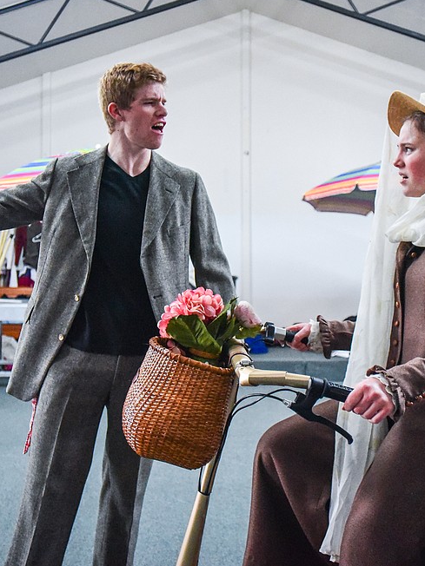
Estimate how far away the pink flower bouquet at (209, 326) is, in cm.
141.8
